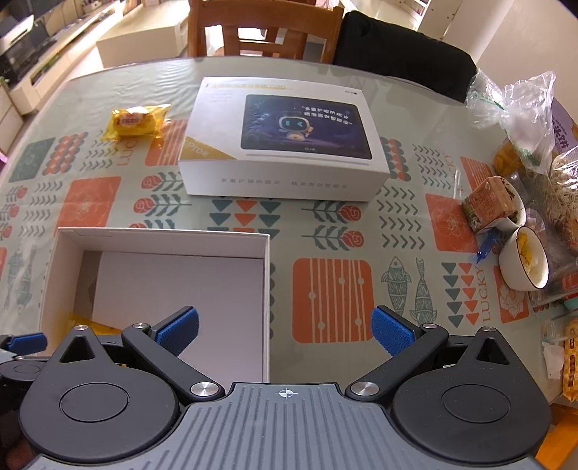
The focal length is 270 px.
Question: which is deeper the spot at pixel (314, 171) or the spot at pixel (162, 375)
1) the spot at pixel (314, 171)
2) the spot at pixel (162, 375)
Answer: 1) the spot at pixel (314, 171)

Question: Which one is closer to the lens, the spot at pixel (235, 360) or the spot at pixel (442, 263), in this image?
1) the spot at pixel (442, 263)
2) the spot at pixel (235, 360)
Answer: 2) the spot at pixel (235, 360)

Question: Quick one: depth of the spot at pixel (79, 346)?
1) 243 millimeters
2) 459 millimeters
3) 129 millimeters
4) 68 millimeters
Answer: 4) 68 millimeters

